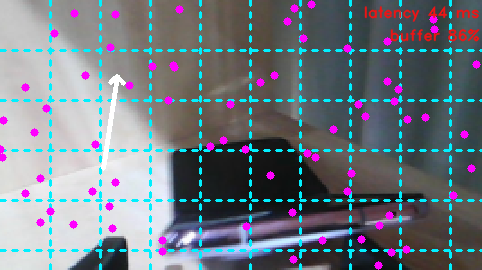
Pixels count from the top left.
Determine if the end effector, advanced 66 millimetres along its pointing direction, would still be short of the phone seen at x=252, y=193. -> yes
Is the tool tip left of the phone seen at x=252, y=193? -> yes
